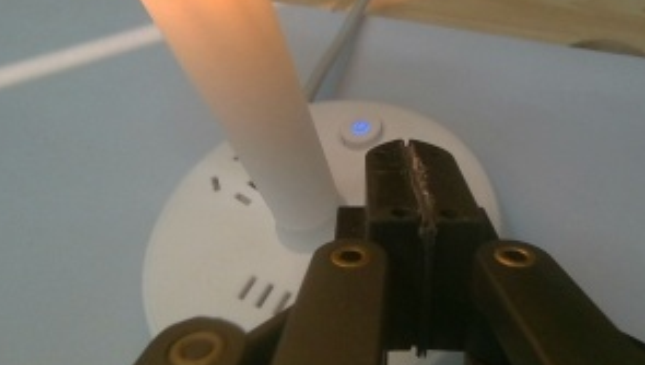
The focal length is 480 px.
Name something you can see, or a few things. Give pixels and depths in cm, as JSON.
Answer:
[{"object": "small blue-lit button", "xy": [361, 127], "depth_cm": 17.2}]

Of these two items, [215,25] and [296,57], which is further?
[296,57]

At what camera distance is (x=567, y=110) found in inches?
7.72

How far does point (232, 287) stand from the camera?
0.146m

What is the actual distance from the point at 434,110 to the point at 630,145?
8.1 centimetres

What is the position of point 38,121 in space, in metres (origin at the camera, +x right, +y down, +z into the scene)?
(-0.163, -0.036, 0.283)

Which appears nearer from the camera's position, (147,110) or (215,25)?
(215,25)

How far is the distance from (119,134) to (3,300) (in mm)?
93

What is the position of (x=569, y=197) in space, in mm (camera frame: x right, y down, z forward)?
(92, 6, 170)

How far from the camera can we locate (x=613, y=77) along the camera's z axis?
0.202 meters

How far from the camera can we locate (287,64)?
105mm

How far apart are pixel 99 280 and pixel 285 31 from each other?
0.171m

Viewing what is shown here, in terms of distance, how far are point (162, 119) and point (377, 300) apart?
221mm

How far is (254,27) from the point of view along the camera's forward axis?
3.65 inches

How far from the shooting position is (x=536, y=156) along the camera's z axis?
0.608ft

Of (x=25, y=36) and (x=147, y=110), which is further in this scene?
(x=25, y=36)

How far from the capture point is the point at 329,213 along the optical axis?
0.461 ft

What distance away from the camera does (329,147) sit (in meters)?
0.172
